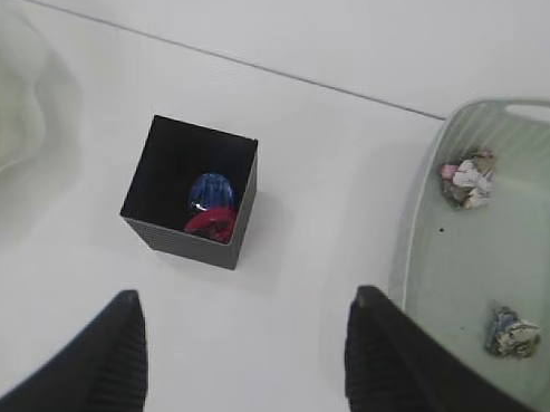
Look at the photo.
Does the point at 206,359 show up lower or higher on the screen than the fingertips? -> Lower.
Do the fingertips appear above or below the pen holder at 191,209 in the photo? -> Below.
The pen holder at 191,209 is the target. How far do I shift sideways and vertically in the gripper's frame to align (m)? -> Left: 0.036 m, down: 0.123 m.
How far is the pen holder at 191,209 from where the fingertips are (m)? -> 0.321 m.
